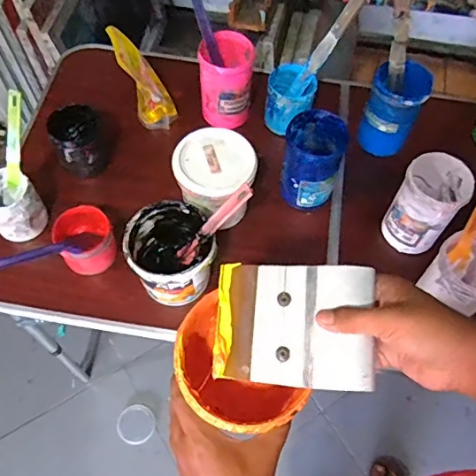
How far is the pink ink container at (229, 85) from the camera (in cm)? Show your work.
Opposite edges: (229, 30), (219, 127)
Actual size ≈ 18.1 cm
Size in the image = √((229 - 219)² + (127 - 30)²) = 98 px
Focal length ≈ 500 px
Distance from the camera = focal length · actual size / size in the image = 500 · 18.1 / 98 = 92.3 cm
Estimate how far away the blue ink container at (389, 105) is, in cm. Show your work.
Opposite edges: (414, 60), (367, 153)
Actual size ≈ 18.6 cm
Size in the image = √((414 - 367)² + (153 - 60)²) = 104 px
Distance from the camera = focal length · actual size / size in the image = 500 · 18.6 / 104 = 89.4 cm
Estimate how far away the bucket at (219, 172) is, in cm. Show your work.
Opposite edges: (220, 128), (220, 230)
Actual size ≈ 16.7 cm
Size in the image = 230 - 128 = 102 px
Distance from the camera = focal length · actual size / size in the image = 500 · 16.7 / 102 = 81.9 cm
